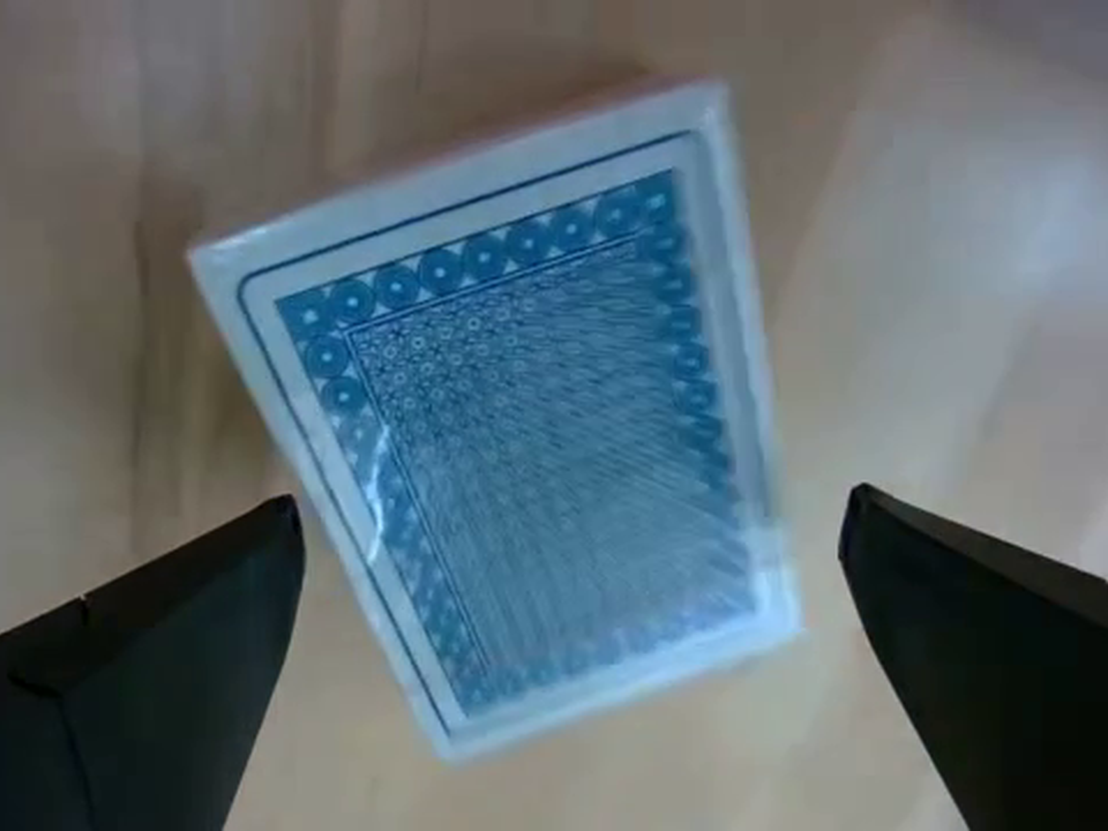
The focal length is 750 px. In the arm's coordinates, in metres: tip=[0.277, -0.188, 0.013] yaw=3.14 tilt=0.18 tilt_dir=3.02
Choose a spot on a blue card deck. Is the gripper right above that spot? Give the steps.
Blue card deck: pixel (525, 416)
Going straight down, the gripper lands at: (589, 529)
Error right in the picture ≈ -0.010 m
Error up in the picture ≈ 0.019 m
Picture right, in the arm's axes = (cos(yaw), sin(yaw)) = (cos(3.14), sin(3.14)) = (-1.000, 0.002)
Picture up, in the arm's axes = (-sin(yaw), cos(yaw)) = (-0.002, -1.000)
Move = error right × picture right + error up × picture up = -0.010 × (-1.000, 0.002) + 0.019 × (-0.002, -1.000) = (0.010, -0.019) m
Target = tip + move = (0.277, -0.188) + (0.010, -0.019) = (0.287, -0.207) m
Length of the move = √(0.010² + (-0.019)²) = 0.021 m
Lined up (within 0.02 m)? 0.021 ≥ 0.02, so no
